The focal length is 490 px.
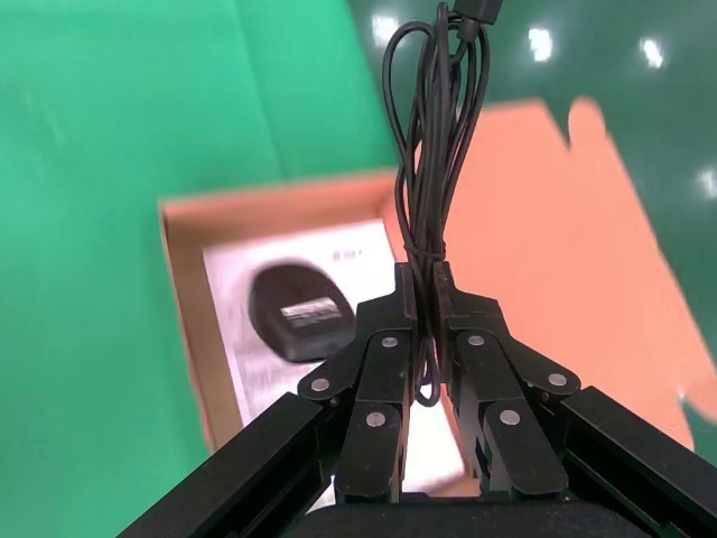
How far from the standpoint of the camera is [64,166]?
349mm

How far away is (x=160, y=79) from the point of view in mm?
395

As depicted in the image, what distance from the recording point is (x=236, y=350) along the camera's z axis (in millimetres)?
333

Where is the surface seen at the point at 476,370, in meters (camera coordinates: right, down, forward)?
(0.025, 0.021, 0.101)

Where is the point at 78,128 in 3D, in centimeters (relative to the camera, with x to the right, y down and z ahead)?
(-19.8, -10.0, 36.1)

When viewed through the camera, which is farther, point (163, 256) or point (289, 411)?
point (163, 256)

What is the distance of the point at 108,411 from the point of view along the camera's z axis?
0.31 meters

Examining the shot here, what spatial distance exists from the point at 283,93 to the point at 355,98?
0.07 meters

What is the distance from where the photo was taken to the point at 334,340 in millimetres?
333

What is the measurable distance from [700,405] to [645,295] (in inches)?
4.05

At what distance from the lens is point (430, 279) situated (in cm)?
14.9

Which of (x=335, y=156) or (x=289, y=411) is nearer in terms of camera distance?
(x=289, y=411)

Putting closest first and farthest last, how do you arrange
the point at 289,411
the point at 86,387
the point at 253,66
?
1. the point at 289,411
2. the point at 86,387
3. the point at 253,66

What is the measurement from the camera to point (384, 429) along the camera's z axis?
0.09m

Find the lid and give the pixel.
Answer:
(552, 247)

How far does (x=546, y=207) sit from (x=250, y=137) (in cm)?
25.1

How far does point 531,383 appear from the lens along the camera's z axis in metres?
0.10

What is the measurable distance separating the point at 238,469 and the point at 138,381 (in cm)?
26.7
